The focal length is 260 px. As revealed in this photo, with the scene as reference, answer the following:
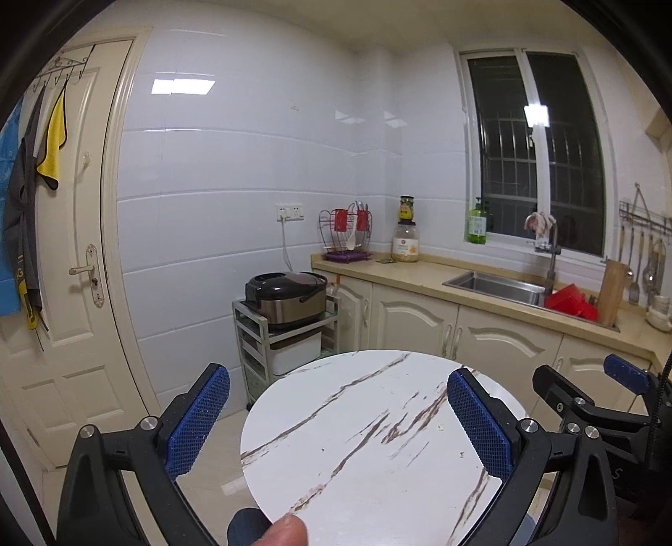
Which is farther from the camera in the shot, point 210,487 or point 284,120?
point 284,120

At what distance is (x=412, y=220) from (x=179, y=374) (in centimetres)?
158.9

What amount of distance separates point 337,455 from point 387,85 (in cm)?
199.0

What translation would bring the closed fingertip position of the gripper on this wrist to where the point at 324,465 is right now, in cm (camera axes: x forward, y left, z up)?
(19.7, 1.7, -20.6)

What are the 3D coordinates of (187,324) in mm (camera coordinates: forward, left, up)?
(1098, 679, -133)

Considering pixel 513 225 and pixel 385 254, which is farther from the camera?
pixel 385 254

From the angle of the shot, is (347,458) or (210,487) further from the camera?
(210,487)

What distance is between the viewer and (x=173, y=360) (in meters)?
1.067

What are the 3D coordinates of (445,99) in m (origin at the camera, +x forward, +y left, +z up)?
(1.256, -0.695, 1.242)

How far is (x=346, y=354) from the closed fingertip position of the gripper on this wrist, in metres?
0.540

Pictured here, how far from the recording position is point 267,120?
45.07 inches

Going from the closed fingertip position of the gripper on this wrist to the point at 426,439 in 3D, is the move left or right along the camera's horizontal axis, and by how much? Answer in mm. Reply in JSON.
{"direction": "right", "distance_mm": 144}

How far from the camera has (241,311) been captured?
48.07 inches

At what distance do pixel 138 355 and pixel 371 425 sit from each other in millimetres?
1080

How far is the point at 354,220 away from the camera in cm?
148.8

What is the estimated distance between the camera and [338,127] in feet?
4.746

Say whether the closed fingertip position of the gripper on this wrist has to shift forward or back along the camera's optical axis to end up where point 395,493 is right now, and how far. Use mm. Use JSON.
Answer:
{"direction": "forward", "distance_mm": 143}

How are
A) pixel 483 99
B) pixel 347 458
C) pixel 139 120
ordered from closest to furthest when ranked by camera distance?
pixel 347 458 < pixel 139 120 < pixel 483 99

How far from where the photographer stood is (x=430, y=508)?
0.240m

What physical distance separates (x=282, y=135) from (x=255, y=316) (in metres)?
0.945

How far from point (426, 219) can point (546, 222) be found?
77.4 cm

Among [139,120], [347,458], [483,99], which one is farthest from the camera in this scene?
[483,99]

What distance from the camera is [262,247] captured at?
1297 mm

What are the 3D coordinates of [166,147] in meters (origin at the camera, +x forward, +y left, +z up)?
(0.863, 0.735, 0.645)

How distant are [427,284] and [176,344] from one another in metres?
1.148

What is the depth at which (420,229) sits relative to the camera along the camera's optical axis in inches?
63.38

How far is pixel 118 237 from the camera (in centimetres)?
81.3
